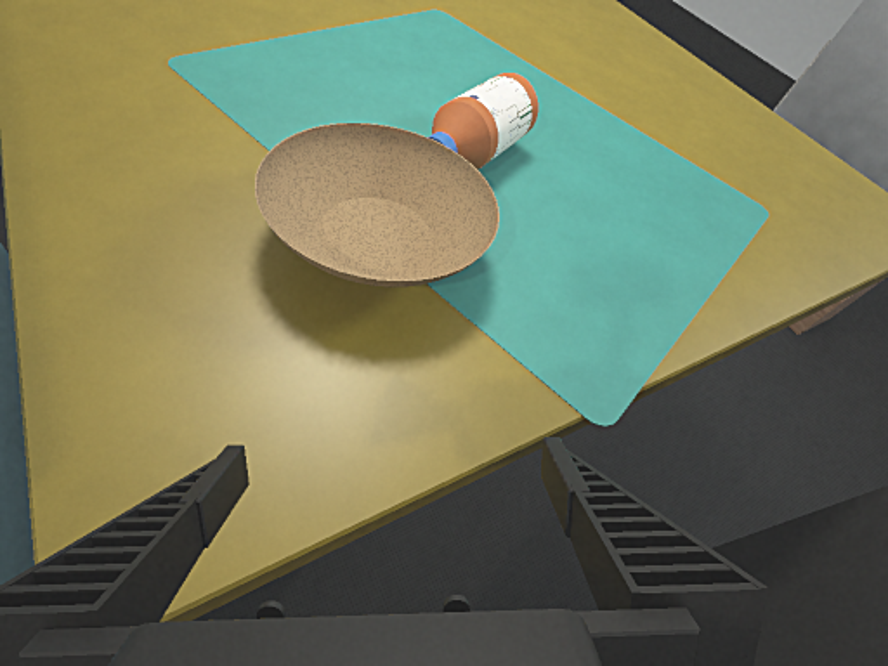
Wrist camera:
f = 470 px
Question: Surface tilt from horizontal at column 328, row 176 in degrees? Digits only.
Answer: 39

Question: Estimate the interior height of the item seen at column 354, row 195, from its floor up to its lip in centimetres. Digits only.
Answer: 4.1

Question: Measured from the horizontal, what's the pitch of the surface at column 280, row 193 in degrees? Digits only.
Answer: 46

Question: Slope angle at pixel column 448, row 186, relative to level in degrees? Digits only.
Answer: 44

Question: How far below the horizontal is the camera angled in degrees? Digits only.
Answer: 51

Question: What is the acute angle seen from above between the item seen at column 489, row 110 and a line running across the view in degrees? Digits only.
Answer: 55

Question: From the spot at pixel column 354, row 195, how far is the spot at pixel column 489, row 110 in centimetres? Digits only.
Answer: 14.2

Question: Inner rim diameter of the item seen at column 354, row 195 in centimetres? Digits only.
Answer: 16.9

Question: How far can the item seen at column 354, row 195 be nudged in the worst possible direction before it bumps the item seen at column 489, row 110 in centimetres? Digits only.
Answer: 0.6

